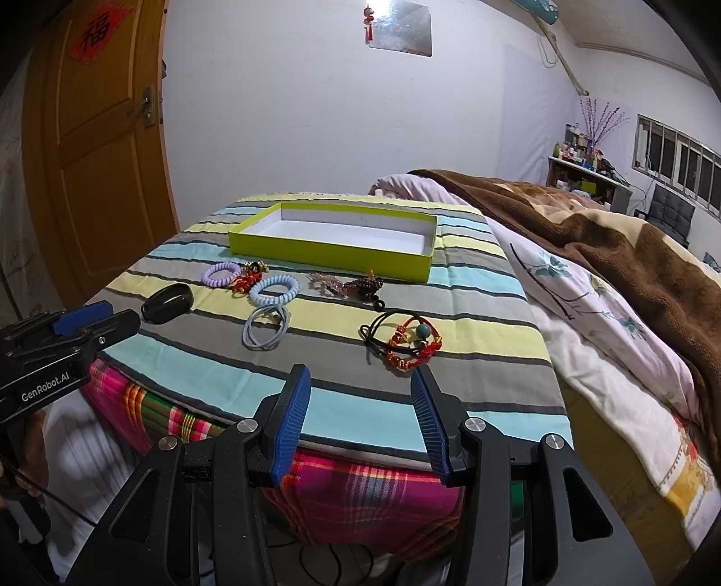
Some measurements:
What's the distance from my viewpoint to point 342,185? 144.2 centimeters
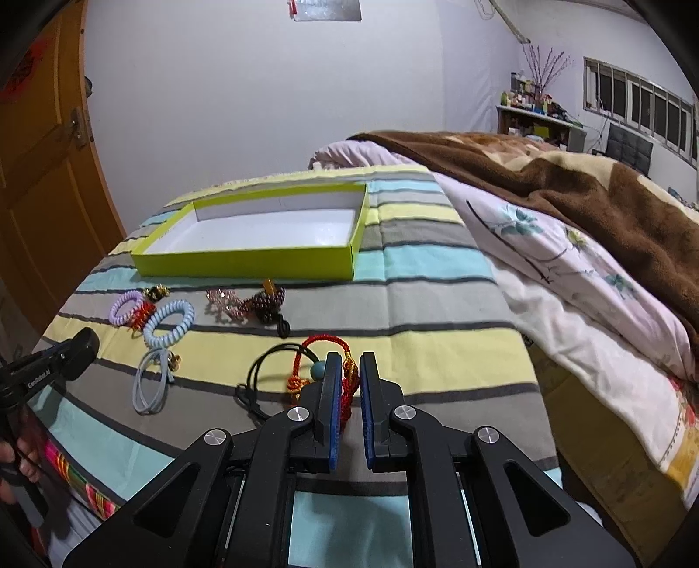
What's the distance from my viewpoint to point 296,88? 105.9 centimeters
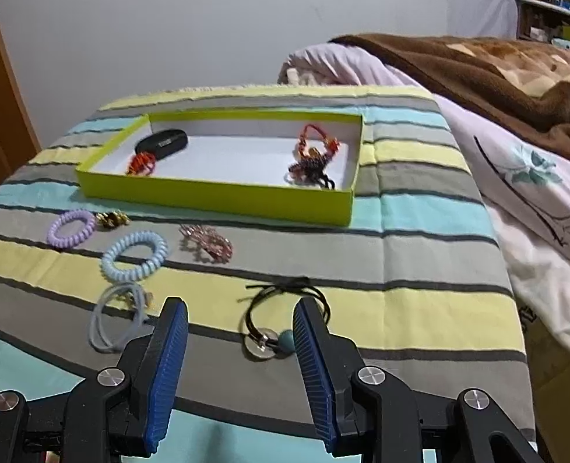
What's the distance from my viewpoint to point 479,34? 164.2 centimeters
